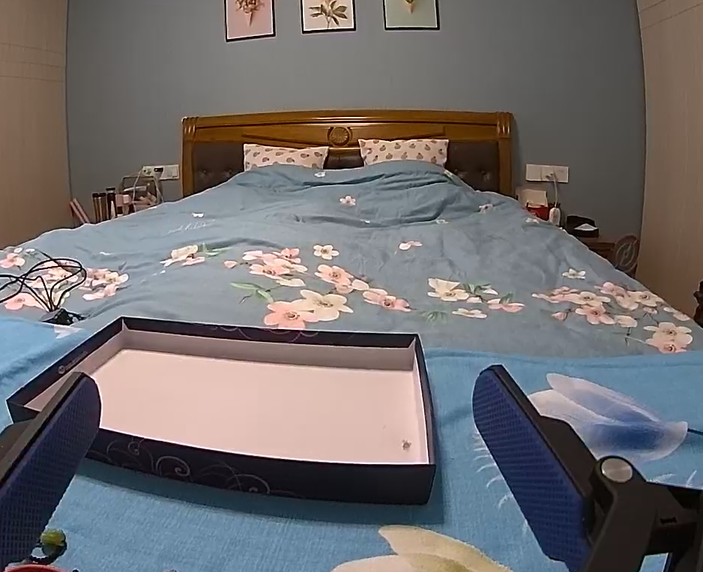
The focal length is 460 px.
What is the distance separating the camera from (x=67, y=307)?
77.2 cm

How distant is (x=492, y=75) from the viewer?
7.084ft

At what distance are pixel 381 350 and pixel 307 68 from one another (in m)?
2.219

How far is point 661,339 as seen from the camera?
62.9 cm

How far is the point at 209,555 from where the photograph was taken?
0.202 meters

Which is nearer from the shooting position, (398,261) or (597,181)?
(398,261)

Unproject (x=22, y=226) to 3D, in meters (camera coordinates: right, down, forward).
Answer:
(-1.937, -0.323, 2.212)

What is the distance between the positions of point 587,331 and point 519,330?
121 mm

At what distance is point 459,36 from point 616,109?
97.0 cm

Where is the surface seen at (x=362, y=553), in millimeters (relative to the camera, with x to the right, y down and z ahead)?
(10, 140, 213)

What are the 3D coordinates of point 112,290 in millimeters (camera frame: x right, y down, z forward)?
(-506, 16, 886)

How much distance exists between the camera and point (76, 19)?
2.262 meters

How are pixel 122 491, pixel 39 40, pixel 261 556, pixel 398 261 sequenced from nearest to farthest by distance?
pixel 261 556
pixel 122 491
pixel 398 261
pixel 39 40

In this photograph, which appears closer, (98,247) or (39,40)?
(98,247)

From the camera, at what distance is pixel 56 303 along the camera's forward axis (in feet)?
2.613

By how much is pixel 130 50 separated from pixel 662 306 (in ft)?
9.510

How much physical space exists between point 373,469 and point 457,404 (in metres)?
0.132

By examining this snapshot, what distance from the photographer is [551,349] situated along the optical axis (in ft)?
2.025

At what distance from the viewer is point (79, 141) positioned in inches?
99.22

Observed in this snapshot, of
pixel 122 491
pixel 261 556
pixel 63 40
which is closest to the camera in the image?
pixel 261 556

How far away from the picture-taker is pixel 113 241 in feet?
3.951

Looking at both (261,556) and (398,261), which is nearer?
(261,556)

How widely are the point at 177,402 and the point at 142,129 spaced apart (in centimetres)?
260.0
